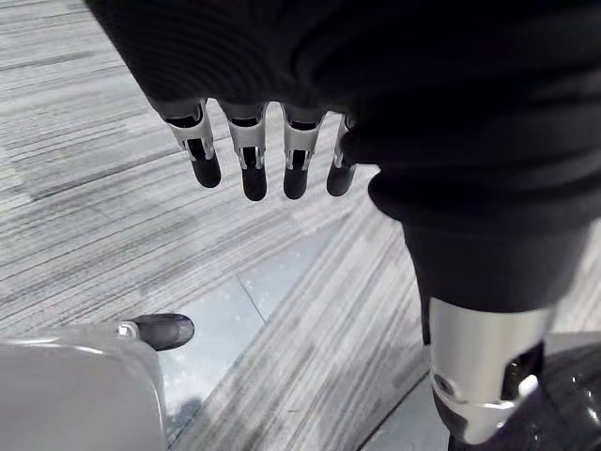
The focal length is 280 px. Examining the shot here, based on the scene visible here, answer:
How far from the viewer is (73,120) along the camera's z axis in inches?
22.30

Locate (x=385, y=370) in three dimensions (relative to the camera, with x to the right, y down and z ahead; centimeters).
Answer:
(18.3, 32.1, 67.4)

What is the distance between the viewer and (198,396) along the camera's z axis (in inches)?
20.89

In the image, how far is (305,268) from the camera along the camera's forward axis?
68.4 cm

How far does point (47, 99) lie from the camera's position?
0.562m

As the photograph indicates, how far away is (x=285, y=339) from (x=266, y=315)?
68 millimetres

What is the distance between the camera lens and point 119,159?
573mm

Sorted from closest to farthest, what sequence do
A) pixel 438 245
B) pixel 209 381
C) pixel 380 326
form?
pixel 438 245 → pixel 209 381 → pixel 380 326

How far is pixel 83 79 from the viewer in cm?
60.0

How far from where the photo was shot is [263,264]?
650mm

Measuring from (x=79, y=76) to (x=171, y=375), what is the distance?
648 mm

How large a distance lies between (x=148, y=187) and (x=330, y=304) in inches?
19.16

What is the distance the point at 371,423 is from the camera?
623 millimetres

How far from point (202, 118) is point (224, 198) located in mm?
561

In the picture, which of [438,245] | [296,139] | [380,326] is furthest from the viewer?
[380,326]

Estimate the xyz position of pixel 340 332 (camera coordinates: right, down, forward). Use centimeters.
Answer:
(7.5, 22.7, 66.3)

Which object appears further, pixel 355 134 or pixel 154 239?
pixel 154 239

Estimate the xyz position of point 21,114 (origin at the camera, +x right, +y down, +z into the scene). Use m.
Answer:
(-0.556, -0.235, 0.538)

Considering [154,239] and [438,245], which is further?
[154,239]

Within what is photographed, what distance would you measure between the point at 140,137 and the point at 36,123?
0.182 metres

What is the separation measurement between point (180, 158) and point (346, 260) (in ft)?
1.548

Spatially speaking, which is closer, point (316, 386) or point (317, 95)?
point (317, 95)

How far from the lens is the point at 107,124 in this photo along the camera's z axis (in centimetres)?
58.5
